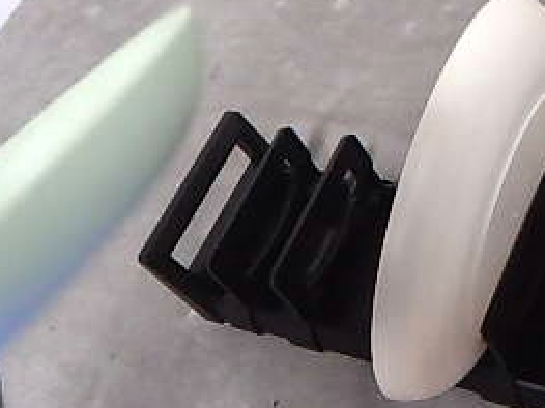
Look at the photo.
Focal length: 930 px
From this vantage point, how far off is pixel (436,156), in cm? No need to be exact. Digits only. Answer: 35
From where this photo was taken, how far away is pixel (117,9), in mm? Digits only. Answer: 919
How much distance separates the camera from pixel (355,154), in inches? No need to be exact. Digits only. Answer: 22
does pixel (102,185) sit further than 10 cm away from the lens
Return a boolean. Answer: true
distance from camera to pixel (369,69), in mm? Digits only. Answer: 691
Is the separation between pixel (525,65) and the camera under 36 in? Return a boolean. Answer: true
